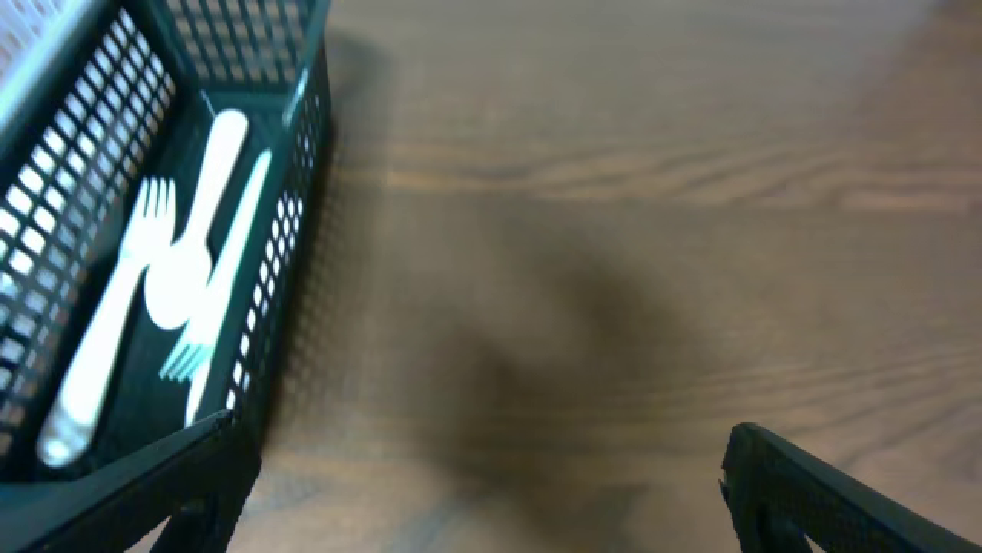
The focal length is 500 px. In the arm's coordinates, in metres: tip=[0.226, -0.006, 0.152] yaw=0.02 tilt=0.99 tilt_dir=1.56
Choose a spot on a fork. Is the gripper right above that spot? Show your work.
Fork: pixel (77, 409)
Going straight down, the gripper lands at: (471, 532)
Offset right in the picture ~ -0.191 m
Offset up in the picture ~ 0.049 m
Picture right, in the arm's axes = (cos(yaw), sin(yaw)) = (cos(0.02), sin(0.02)) = (1.000, 0.020)
Picture up, in the arm's axes = (-sin(yaw), cos(yaw)) = (-0.020, 1.000)
Move = offset right * picture right + offset up * picture up = -0.191 * (1.000, 0.020) + 0.049 * (-0.020, 1.000) = (-0.192, 0.045) m
Target = tip + move = (0.226, -0.006) + (-0.192, 0.045) = (0.034, 0.039) m
Distance to move = sqrt((-0.192)**2 + 0.045**2) = 0.197 m
Lined up (within 0.02 m)? 0.197 >= 0.02, so no
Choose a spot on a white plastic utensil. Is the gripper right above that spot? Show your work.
White plastic utensil: pixel (178, 274)
Going straight down, the gripper lands at: (471, 532)
Offset right in the picture ~ -0.168 m
Offset up in the picture ~ 0.125 m
Picture right, in the arm's axes = (cos(yaw), sin(yaw)) = (cos(0.02), sin(0.02)) = (1.000, 0.020)
Picture up, in the arm's axes = (-sin(yaw), cos(yaw)) = (-0.020, 1.000)
Move = offset right * picture right + offset up * picture up = -0.168 * (1.000, 0.020) + 0.125 * (-0.020, 1.000) = (-0.171, 0.122) m
Target = tip + move = (0.226, -0.006) + (-0.171, 0.122) = (0.055, 0.116) m
Distance to move = sqrt((-0.171)**2 + 0.122**2) = 0.210 m
Lined up (within 0.02 m)? 0.210 >= 0.02, so no
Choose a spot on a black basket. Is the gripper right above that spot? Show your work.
Black basket: pixel (206, 56)
Going straight down, the gripper lands at: (471, 532)
Offset right in the picture ~ -0.186 m
Offset up in the picture ~ 0.281 m
Picture right, in the arm's axes = (cos(yaw), sin(yaw)) = (cos(0.02), sin(0.02)) = (1.000, 0.020)
Picture up, in the arm's axes = (-sin(yaw), cos(yaw)) = (-0.020, 1.000)
Move = offset right * picture right + offset up * picture up = -0.186 * (1.000, 0.020) + 0.281 * (-0.020, 1.000) = (-0.192, 0.277) m
Target = tip + move = (0.226, -0.006) + (-0.192, 0.277) = (0.034, 0.271) m
Distance to move = sqrt((-0.192)**2 + 0.277**2) = 0.337 m
Lined up (within 0.02 m)? 0.337 >= 0.02, so no
